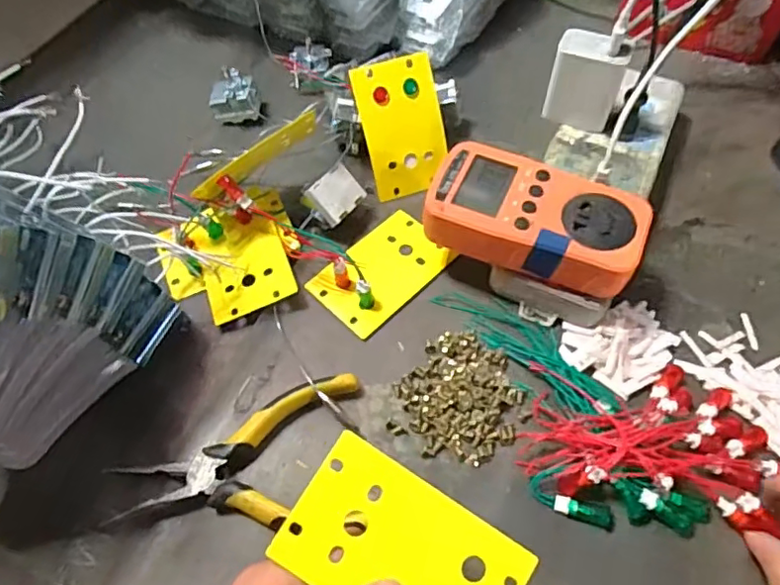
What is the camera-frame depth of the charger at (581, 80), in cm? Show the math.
Edge pixels: (599, 33), (571, 127)
Real size across the view ≈ 7.0 cm
Size in the image = √((599 - 571)² + (127 - 33)²) = 98 px
Focal length ≈ 570 px
Distance from the camera = focal length · real size / size in the image = 570 · 7.0 / 98 = 40.7 cm
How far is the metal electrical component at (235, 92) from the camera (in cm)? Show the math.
Edge pixels: (232, 67), (232, 125)
Real size across the view ≈ 4.7 cm
Size in the image = 125 - 67 = 58 px
Distance from the camera = focal length · real size / size in the image = 570 · 4.7 / 58 = 46.2 cm
